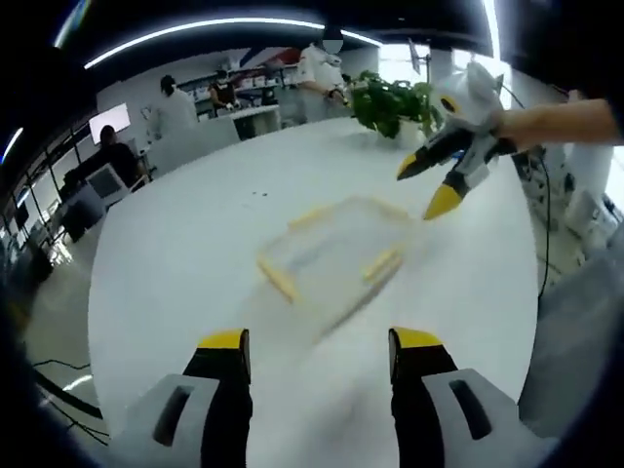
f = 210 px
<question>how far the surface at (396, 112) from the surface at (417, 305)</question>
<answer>Approximately 63.2 centimetres</answer>
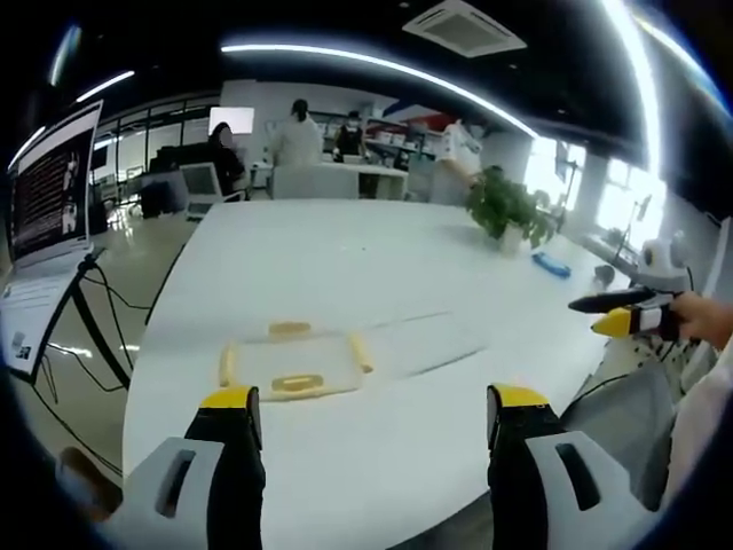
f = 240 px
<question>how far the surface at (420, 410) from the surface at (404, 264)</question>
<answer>Approximately 40.2 centimetres</answer>
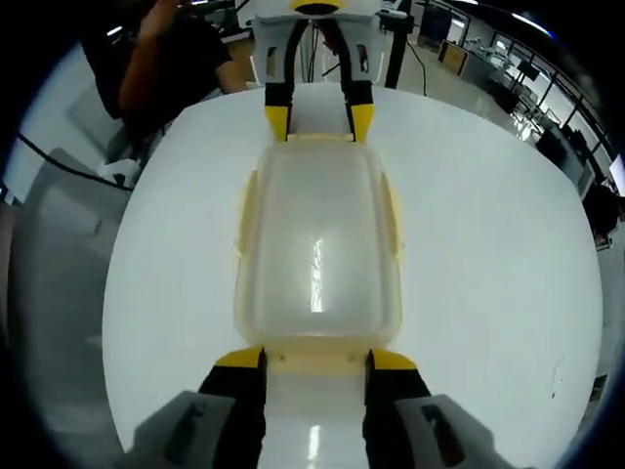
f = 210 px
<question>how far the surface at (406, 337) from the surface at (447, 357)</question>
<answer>Approximately 4.2 centimetres</answer>
